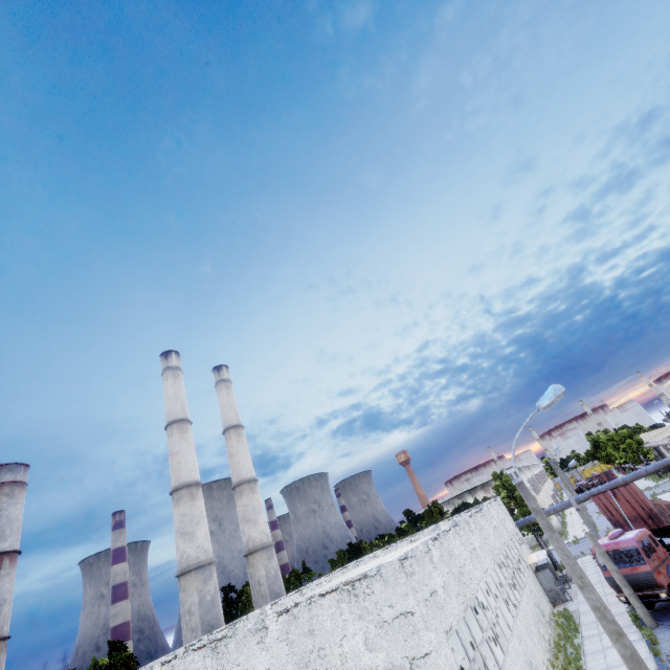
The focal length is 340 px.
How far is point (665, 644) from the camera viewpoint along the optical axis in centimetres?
1605

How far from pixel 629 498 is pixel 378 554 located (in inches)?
1003

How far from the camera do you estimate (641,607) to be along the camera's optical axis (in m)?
18.0

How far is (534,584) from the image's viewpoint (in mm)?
25062

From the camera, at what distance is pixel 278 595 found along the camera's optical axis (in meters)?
29.3

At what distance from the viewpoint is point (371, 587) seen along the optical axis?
12562 mm

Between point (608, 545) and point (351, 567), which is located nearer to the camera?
point (608, 545)

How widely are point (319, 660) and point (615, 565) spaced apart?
1756 centimetres

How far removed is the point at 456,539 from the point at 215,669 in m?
12.9

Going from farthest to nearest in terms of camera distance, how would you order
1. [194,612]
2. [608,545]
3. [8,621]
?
[8,621], [194,612], [608,545]

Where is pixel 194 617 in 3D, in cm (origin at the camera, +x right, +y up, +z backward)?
(-998, -2000, -2375)

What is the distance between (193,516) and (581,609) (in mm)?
29444

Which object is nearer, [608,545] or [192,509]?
[608,545]

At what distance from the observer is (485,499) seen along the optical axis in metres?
39.2

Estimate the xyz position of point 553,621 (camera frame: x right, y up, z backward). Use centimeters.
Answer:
(1528, -2005, -2345)

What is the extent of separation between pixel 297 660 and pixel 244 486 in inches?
881

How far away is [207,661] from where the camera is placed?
50.3 feet

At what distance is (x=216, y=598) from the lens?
2505 centimetres

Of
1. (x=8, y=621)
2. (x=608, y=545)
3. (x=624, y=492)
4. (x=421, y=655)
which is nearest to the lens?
(x=421, y=655)

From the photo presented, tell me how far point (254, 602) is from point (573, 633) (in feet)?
77.8

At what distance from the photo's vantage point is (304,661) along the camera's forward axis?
13.1m

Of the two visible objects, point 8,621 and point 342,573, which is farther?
point 8,621

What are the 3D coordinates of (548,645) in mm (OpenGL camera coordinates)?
(12590, -18343, -19797)
